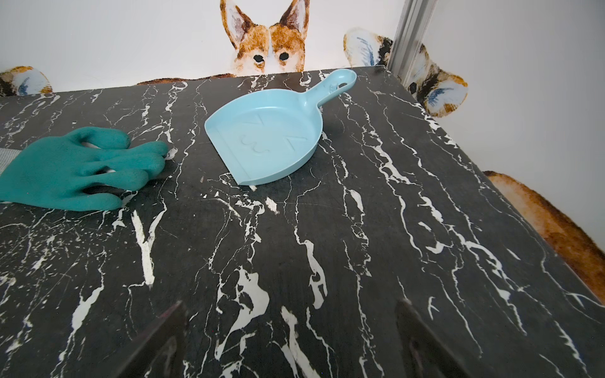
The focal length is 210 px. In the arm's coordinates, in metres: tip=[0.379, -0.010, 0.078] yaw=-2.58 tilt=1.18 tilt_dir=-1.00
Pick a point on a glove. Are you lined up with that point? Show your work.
Glove: at (55, 168)
Where the gripper would land if it went straight down: (296, 339)
Gap right in the picture ≈ -0.247 m
Gap up in the picture ≈ 0.133 m
Picture right, in the arm's axes = (cos(yaw), sin(yaw)) = (cos(-2.58), sin(-2.58)) = (-0.846, -0.533)
Picture up, in the arm's axes = (-sin(yaw), cos(yaw)) = (0.533, -0.846)
Move = gap right * picture right + gap up * picture up = -0.247 * (-0.846, -0.533) + 0.133 * (0.533, -0.846) = (0.280, 0.019) m
Target = tip + move = (0.379, -0.010) + (0.280, 0.019) = (0.659, 0.009) m
Distance to move = sqrt(0.280^2 + 0.019^2) = 0.281 m
Lined up (within 0.02 m)? 0.281 >= 0.02, so no
